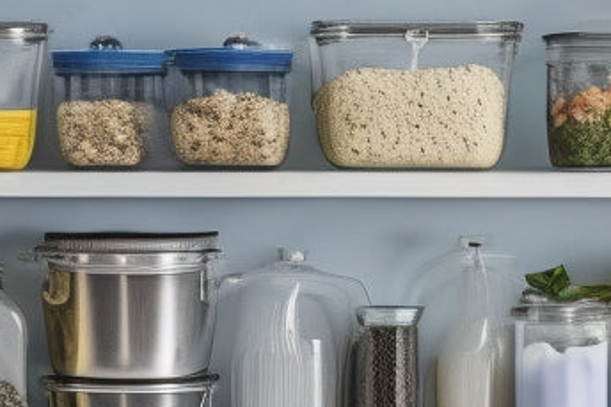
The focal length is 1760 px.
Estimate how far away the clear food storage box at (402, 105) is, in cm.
187.0
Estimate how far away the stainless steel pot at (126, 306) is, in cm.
188.0
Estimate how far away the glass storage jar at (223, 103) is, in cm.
186.2
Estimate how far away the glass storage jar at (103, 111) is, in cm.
187.5
